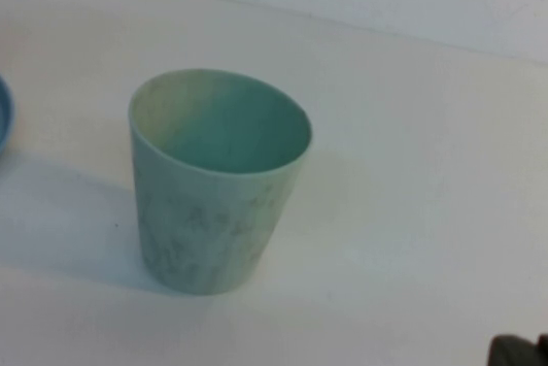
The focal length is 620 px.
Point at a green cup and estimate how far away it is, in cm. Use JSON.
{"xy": [220, 140], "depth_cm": 30.9}
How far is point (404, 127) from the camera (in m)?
0.47
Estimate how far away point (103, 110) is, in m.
0.41
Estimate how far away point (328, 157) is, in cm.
42.1
